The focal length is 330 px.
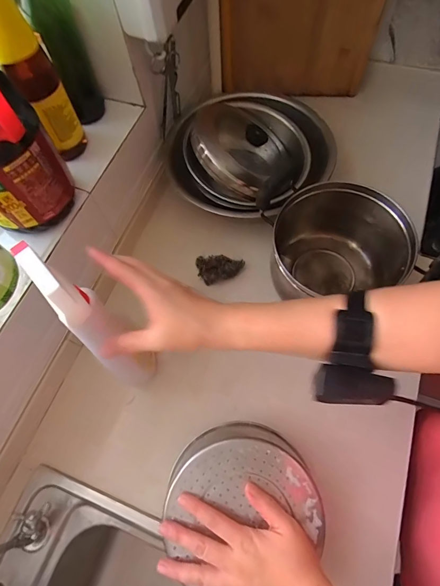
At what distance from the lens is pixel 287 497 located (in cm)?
38.2

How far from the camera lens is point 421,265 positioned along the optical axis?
2.021 ft

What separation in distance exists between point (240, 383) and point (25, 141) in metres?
0.45

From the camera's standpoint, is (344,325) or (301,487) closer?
(344,325)

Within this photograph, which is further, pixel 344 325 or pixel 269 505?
pixel 269 505

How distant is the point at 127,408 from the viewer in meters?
0.54

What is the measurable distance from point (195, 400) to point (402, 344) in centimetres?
35.1

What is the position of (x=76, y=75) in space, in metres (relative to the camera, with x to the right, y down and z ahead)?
(-0.216, -0.326, 0.498)

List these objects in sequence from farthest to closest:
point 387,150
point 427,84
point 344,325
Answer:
point 387,150 > point 427,84 > point 344,325

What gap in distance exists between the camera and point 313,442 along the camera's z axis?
1.705 ft

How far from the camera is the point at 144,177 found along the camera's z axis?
0.66 meters

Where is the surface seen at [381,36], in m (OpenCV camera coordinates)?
(0.363, -0.575, 0.744)

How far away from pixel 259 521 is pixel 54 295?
0.33 m

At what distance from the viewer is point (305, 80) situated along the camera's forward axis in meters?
0.83

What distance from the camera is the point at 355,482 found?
1.621ft

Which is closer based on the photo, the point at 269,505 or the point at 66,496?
the point at 269,505

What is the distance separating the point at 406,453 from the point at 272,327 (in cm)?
34.9

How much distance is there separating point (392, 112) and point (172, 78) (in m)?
0.60

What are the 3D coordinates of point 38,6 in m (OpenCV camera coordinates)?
(-0.229, -0.362, 0.419)

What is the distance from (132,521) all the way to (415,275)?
20.77 inches

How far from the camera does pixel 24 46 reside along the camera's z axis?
0.39 m

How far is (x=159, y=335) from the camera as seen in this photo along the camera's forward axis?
32.9 cm

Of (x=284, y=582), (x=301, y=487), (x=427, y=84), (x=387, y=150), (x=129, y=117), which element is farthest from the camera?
(x=387, y=150)
